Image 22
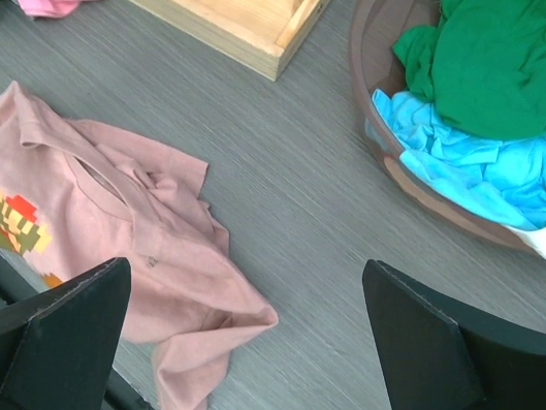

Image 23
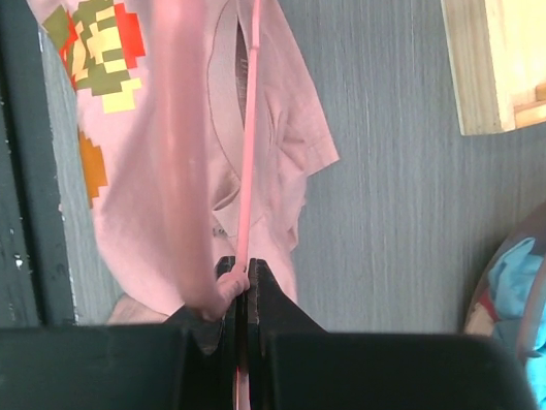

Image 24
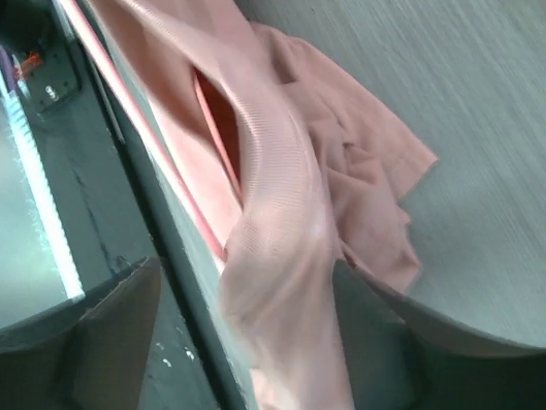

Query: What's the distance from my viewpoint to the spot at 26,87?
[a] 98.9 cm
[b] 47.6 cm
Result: b
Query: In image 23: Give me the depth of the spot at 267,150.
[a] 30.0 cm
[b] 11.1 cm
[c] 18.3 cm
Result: a
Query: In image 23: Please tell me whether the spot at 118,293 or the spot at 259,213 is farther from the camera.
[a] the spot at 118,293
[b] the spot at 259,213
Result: a
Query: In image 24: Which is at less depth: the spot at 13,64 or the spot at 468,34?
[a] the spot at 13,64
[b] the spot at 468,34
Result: b
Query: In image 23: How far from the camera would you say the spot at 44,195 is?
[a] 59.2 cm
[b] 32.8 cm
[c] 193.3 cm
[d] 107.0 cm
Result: b
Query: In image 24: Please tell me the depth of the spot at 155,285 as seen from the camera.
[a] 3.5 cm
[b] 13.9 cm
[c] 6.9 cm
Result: b
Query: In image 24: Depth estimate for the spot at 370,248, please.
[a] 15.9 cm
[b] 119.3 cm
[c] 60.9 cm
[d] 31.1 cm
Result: d
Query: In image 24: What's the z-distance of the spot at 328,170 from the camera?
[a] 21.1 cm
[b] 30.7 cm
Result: b
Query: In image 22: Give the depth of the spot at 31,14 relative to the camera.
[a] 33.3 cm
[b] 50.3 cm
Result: b
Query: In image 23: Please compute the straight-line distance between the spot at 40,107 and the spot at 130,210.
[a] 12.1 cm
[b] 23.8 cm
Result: a
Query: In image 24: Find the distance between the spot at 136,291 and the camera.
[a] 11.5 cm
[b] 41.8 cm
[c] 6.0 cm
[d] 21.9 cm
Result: a
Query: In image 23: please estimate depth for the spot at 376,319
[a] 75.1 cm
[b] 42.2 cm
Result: b
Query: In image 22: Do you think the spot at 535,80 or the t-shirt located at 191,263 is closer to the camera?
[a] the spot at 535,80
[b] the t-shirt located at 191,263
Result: b
